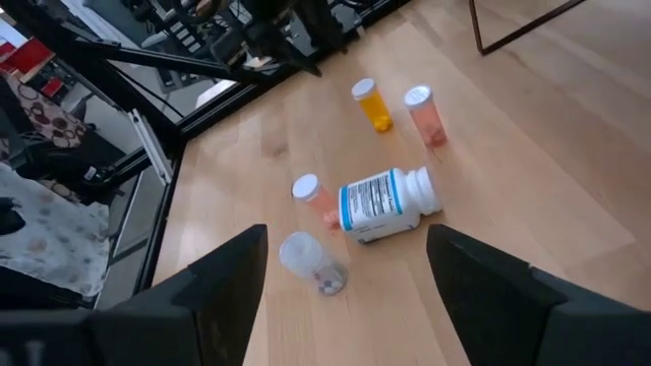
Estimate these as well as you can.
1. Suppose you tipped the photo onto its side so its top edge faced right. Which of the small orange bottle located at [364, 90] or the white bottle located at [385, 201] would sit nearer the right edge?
the small orange bottle
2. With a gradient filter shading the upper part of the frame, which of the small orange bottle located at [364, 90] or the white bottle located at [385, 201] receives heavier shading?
the small orange bottle
